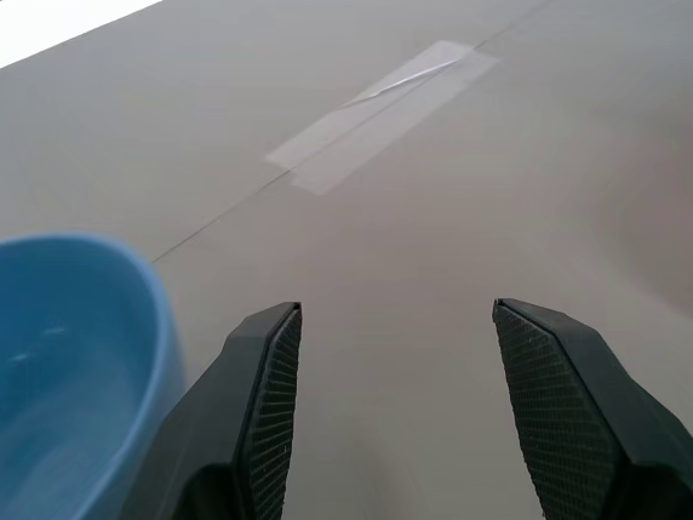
Q1. How far is the point at (454, 172) away from the point at (631, 296)? Answer in inches. Round it.
A1. Roughly 4 inches in a straight line.

Q2. Range to the point at (454, 172)? Answer in inches. Round it.
A2. Estimated at 10 inches.

Q3. How far is it from the point at (366, 159) over to the point at (245, 441)? Answer in inches. Round it.
A3. Approximately 9 inches.

